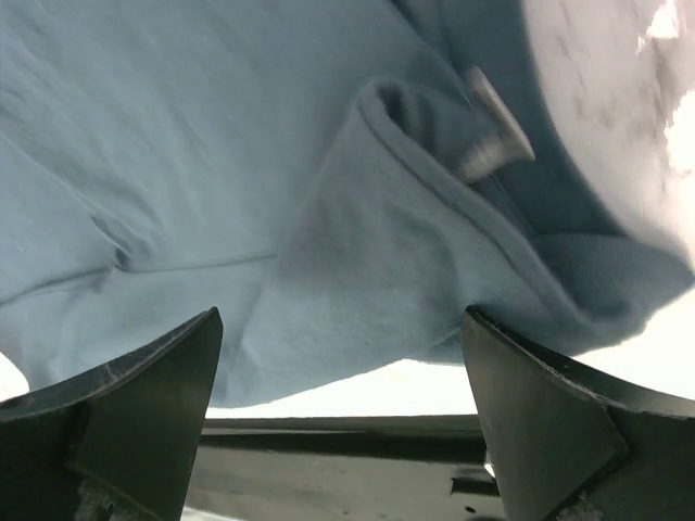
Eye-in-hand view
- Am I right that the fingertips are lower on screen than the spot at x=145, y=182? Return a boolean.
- True
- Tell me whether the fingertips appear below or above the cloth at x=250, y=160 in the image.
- Below
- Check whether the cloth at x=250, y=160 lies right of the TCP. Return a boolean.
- False
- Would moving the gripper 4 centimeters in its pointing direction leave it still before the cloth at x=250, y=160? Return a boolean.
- True
